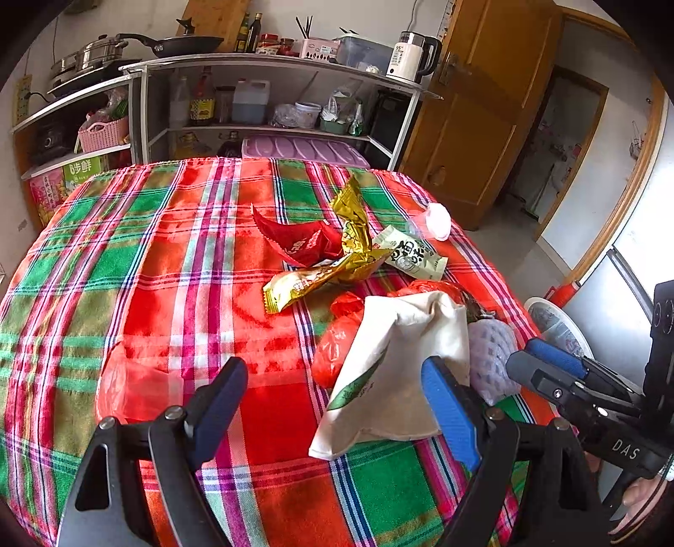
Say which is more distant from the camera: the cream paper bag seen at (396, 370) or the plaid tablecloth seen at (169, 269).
The plaid tablecloth, by depth.
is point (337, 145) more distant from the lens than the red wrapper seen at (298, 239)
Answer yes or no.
Yes.
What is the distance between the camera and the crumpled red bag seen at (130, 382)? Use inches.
About 4.3 inches.
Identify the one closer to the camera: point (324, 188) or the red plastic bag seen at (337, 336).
The closer one is the red plastic bag seen at (337, 336).
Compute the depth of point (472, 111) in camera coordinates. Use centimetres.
Somewhere near 91.2 centimetres.
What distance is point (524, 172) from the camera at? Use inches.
90.0 inches or so.
